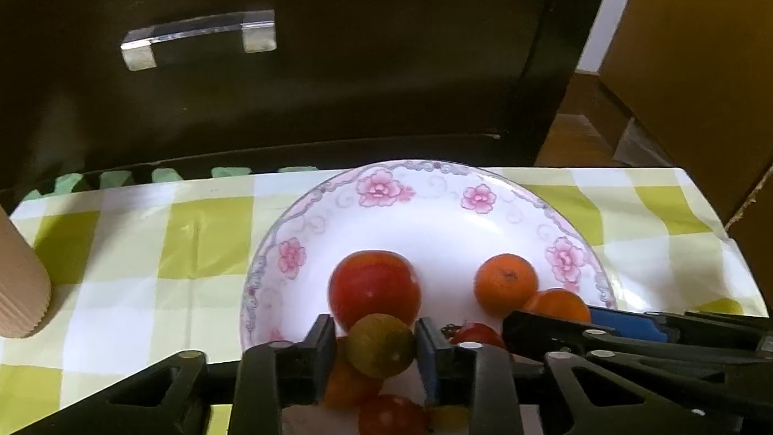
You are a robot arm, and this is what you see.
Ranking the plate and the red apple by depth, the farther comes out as the plate.
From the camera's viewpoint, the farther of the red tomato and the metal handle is the metal handle.
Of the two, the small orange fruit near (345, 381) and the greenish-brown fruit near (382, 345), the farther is the small orange fruit.
